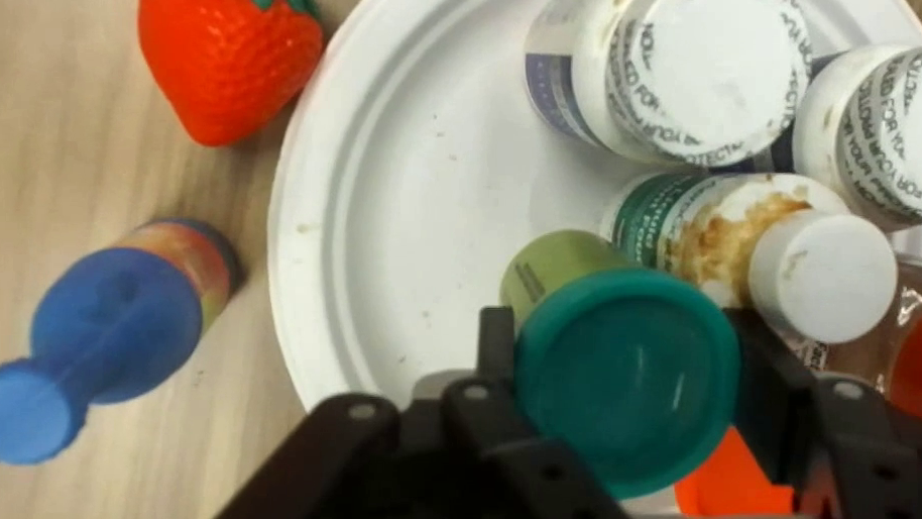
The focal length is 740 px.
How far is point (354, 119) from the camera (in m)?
0.204
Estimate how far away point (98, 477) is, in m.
0.235
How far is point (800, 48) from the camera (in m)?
0.148
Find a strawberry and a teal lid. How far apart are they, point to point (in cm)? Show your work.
Strawberry: pixel (230, 45), depth ≈ 17.5 cm
Teal lid: pixel (626, 388), depth ≈ 15.9 cm
Gap across the image ≈ 11.9 cm
Depth gap = 17.5 - 15.9 = 1.6 cm
Distance = √(gap across the image² + depth gap²) = √(11.9² + 1.6²) = 12.0 cm
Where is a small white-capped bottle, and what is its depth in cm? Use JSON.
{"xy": [820, 277], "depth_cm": 14.8}
